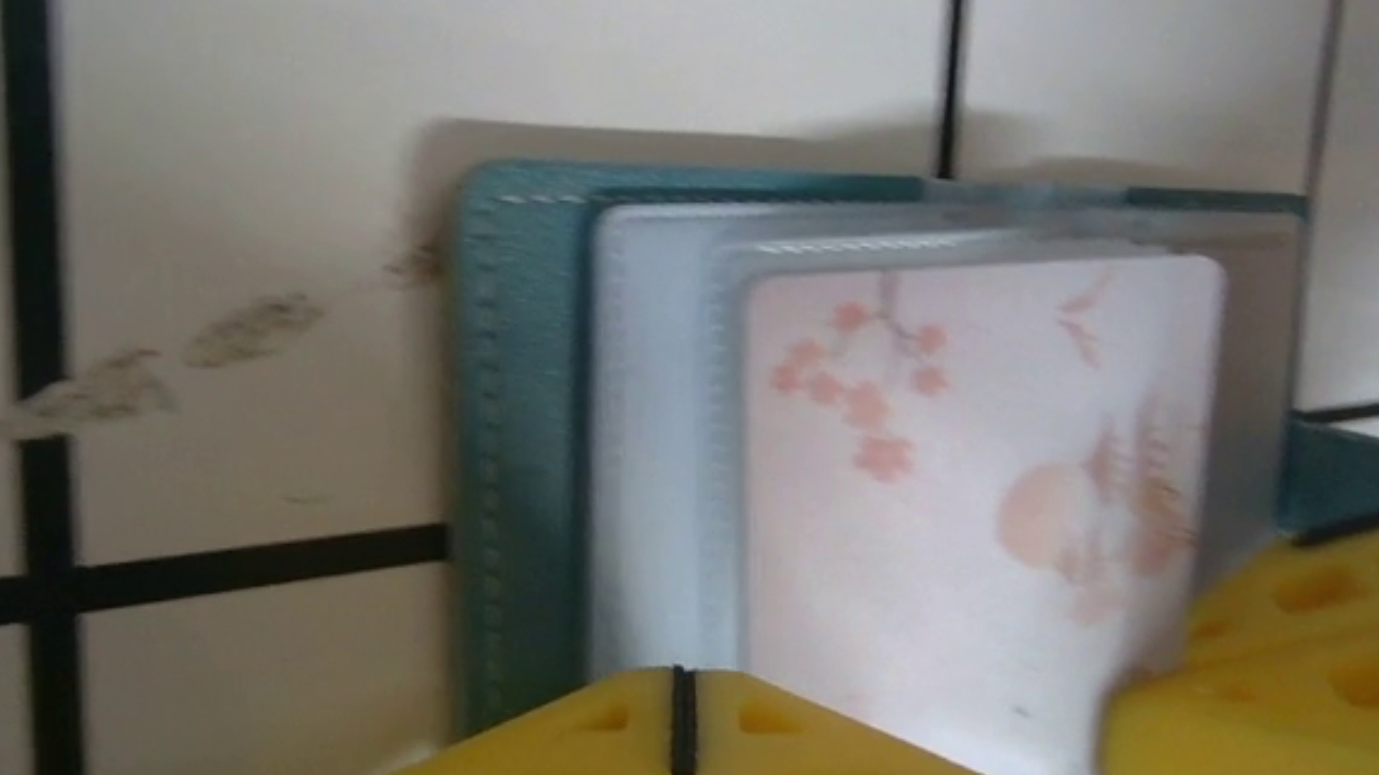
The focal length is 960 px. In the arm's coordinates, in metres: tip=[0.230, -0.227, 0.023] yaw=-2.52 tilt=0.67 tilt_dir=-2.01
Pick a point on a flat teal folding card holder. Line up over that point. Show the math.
Flat teal folding card holder: pixel (510, 462)
Spot straight below the gripper: (606, 657)
Error right in the image ≈ -0.013 m
Error up in the image ≈ 0.025 m
Image right, in the arm's axes = (cos(yaw), sin(yaw)) = (cos(-2.52), sin(-2.52)) = (-0.813, -0.582)
Image up, in the arm's axes = (-sin(yaw), cos(yaw)) = (0.582, -0.813)
Move = error right × image right + error up × image up = -0.013 × (-0.813, -0.582) + 0.025 × (0.582, -0.813) = (0.025, -0.013) m
Goal = tip + move = (0.230, -0.227) + (0.025, -0.013) = (0.255, -0.240) m
Length of the move = √(0.025² + (-0.013)²) = 0.028 m
Lined up already (within 0.02 m)? 0.028 ≥ 0.02, so no
